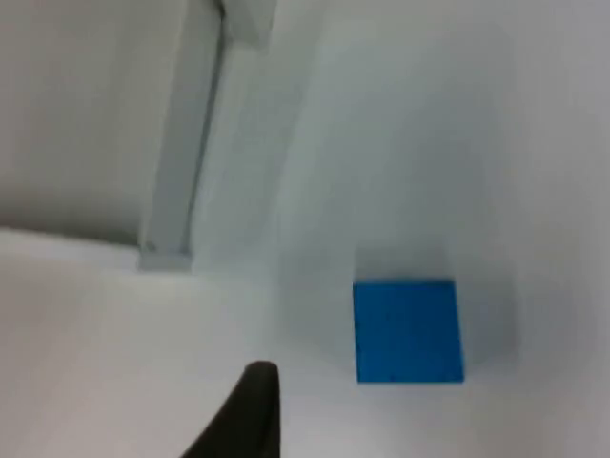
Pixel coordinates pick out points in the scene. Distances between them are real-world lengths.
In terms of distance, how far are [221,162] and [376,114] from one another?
0.315ft

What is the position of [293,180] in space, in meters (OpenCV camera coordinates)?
(-0.006, -0.038, 0.339)

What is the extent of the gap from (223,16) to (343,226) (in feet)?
0.479

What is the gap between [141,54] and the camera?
368 mm

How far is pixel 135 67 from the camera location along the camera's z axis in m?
0.367

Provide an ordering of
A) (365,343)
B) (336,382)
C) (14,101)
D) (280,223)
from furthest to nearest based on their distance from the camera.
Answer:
(14,101) → (280,223) → (336,382) → (365,343)

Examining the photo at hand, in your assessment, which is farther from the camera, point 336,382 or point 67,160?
point 67,160

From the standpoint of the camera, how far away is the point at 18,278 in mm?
339

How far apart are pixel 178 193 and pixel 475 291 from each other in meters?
0.173

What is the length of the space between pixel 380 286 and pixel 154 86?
0.196 meters

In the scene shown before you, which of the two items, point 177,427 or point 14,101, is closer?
point 177,427

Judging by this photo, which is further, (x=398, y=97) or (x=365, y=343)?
(x=398, y=97)

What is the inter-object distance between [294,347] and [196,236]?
0.086 metres

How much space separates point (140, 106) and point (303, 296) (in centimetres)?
15.6

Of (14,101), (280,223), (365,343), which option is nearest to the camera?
(365,343)

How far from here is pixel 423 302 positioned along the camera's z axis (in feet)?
0.884

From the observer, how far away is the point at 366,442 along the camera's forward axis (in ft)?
0.992

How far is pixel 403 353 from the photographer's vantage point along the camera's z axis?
264 mm

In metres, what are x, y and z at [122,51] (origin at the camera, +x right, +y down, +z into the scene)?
(-0.115, -0.123, 0.371)

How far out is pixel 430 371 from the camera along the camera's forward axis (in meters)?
0.262

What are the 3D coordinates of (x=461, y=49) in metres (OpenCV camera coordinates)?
(0.094, -0.117, 0.349)

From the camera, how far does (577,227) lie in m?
0.318

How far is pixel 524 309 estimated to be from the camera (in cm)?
31.0
